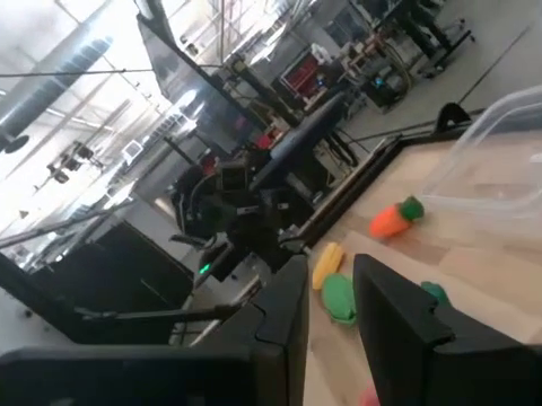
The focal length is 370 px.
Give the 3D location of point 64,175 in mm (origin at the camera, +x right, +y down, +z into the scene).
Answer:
(-2223, -300, 4122)

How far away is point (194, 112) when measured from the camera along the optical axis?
1.335 metres

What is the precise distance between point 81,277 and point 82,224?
0.656 m

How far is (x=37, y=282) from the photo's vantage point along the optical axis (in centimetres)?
72.8

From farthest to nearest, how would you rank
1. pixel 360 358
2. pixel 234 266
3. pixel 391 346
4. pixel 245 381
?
pixel 234 266, pixel 360 358, pixel 391 346, pixel 245 381

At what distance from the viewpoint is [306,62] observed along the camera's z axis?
15.146 feet

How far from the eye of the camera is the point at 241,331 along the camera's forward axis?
2.46 inches

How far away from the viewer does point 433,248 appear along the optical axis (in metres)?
0.429

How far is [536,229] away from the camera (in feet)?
1.058

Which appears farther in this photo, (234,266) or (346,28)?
(346,28)

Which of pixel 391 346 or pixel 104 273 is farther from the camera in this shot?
pixel 104 273

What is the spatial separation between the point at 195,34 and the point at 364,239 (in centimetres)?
429.0

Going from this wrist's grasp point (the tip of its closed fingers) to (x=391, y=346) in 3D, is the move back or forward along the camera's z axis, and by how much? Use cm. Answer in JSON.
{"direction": "back", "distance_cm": 3.5}

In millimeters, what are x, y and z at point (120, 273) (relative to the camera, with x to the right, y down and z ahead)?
(-1812, 853, 4554)

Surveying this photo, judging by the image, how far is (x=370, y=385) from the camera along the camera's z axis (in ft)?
1.134

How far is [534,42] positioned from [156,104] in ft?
12.339

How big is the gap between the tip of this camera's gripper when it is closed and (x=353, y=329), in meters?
0.364

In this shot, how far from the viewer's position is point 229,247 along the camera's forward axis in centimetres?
113.8

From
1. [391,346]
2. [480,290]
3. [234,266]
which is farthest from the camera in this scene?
[234,266]

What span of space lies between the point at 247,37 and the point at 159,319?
4280mm

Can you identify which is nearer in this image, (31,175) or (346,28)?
(31,175)

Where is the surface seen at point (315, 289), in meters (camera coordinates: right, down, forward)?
(0.074, 0.143, 0.602)

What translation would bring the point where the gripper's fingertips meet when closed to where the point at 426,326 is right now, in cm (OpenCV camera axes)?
(0.9, 0.2, -4.7)

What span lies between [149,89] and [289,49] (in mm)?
1739

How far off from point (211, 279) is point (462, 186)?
0.838 m

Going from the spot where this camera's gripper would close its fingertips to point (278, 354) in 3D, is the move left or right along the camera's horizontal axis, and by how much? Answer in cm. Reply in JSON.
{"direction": "left", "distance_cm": 1.7}

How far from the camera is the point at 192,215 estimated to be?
0.579m
